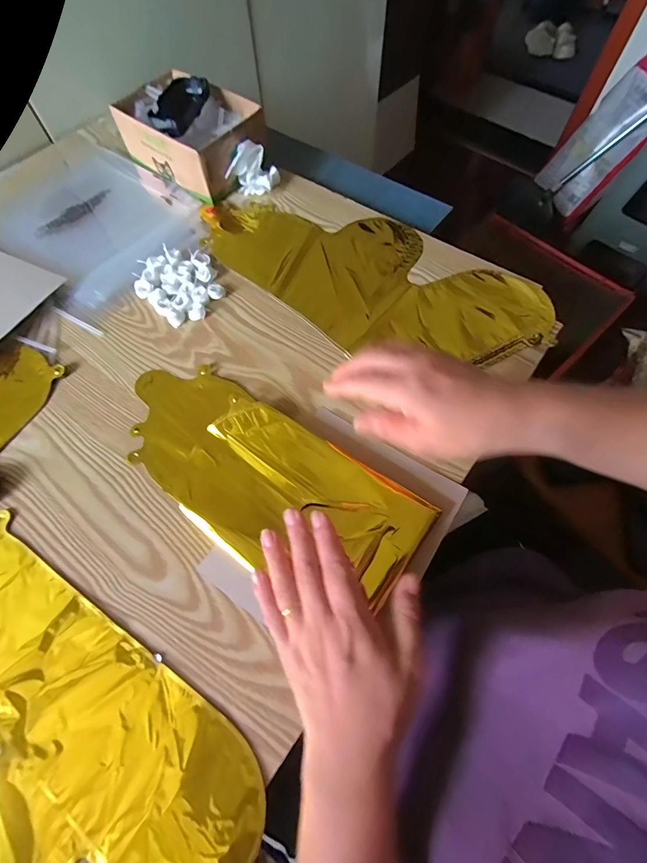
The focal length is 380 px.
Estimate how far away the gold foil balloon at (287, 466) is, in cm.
35.3
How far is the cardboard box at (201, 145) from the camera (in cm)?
53.6
